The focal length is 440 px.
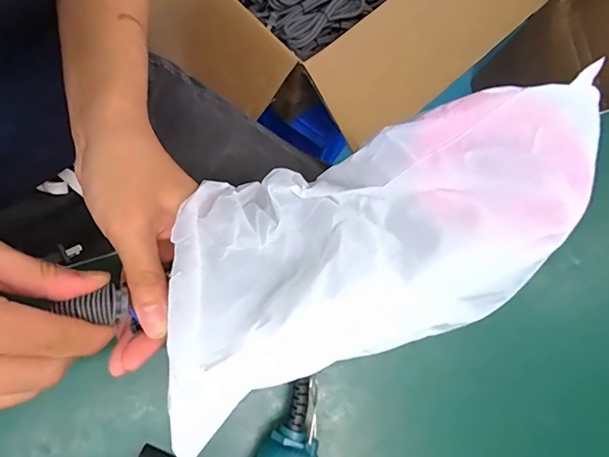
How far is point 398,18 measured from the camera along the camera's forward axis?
3.538ft

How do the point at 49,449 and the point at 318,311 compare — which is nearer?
the point at 318,311

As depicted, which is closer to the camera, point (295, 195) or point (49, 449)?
point (295, 195)

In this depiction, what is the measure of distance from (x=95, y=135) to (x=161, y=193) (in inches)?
2.00

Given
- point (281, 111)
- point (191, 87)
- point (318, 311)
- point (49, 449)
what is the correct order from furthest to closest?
point (281, 111) > point (191, 87) > point (49, 449) > point (318, 311)

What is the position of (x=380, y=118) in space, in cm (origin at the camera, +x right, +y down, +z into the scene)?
(20.8, -30.8, 123.8)

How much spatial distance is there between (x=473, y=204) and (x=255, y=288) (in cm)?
10.6

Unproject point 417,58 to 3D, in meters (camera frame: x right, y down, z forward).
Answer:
(0.276, -0.425, 1.097)

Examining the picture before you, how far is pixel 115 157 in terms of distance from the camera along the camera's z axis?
23.4cm

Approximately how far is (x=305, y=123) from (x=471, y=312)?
0.640 meters

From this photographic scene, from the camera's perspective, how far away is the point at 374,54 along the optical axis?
116.7 centimetres

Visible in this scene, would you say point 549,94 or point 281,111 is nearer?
point 549,94

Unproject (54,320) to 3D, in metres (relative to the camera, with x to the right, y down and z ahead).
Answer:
(-0.119, 0.043, 0.205)

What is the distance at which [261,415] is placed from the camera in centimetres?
29.0

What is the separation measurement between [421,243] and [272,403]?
158 mm

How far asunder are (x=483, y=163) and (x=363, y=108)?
43.07 inches

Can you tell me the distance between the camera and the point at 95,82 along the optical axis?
0.822 feet

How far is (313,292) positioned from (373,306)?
25 mm

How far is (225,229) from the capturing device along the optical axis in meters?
0.226

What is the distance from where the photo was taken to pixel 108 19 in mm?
274

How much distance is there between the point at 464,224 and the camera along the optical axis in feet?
0.663

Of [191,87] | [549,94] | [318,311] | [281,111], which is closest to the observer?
[318,311]

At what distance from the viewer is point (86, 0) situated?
0.279 m
